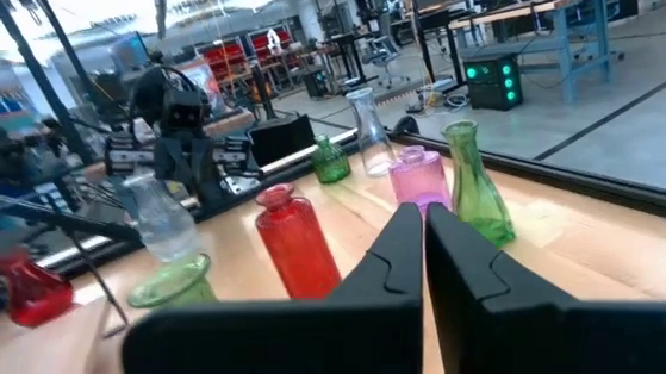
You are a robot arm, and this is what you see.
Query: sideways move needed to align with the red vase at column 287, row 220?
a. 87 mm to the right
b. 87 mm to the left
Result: b
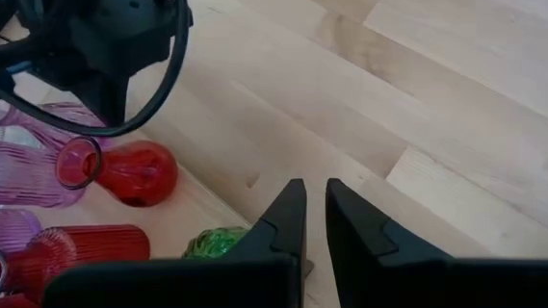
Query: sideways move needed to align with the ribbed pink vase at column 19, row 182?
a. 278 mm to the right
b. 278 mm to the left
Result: b
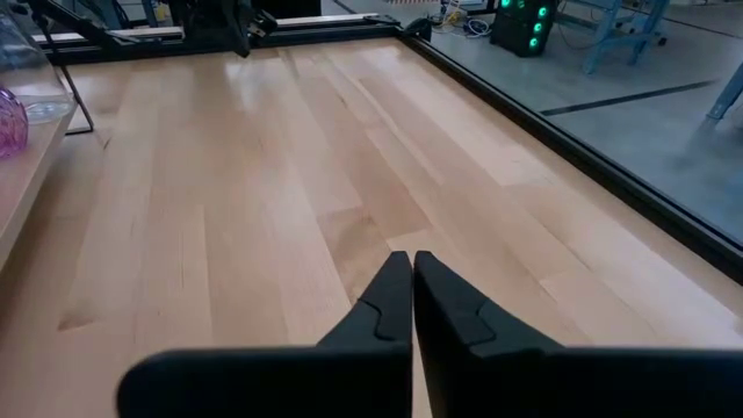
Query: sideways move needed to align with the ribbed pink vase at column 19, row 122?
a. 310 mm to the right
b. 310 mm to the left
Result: b
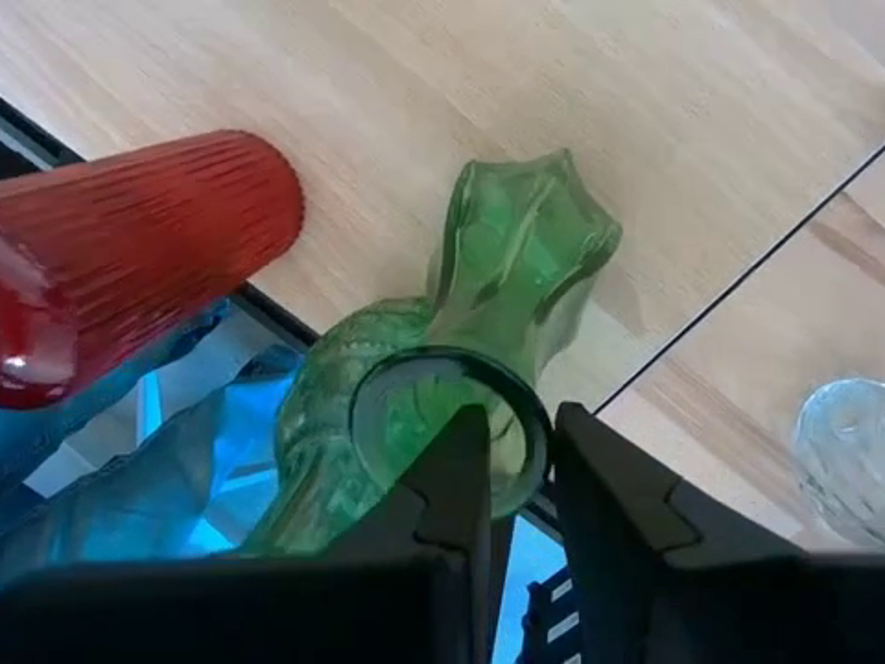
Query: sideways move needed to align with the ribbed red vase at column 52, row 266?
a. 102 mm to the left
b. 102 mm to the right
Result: a
